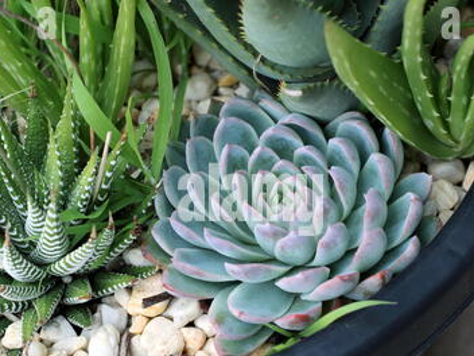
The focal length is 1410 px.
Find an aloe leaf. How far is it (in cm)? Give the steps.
Pixel: (381, 89)
Endpoints: (326, 24), (442, 158)
Size in pixels = √((442 - 326)² + (158 - 24)²) = 177 px
Actual size ≈ 7.6 cm
Depth = focal length · actual size / size in pixels = 1410 · 7.6 / 177 = 60.5 cm
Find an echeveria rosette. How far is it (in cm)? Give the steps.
Pixel: (271, 242)
Endpoints: (147, 244), (430, 188)
Size in pixels = √((430 - 147)² + (244 - 188)²) = 288 px
Actual size ≈ 12.9 cm
Depth = focal length · actual size / size in pixels = 1410 · 12.9 / 288 = 63.2 cm
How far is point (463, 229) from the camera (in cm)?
60.5
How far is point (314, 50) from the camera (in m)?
0.617
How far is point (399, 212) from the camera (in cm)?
62.2
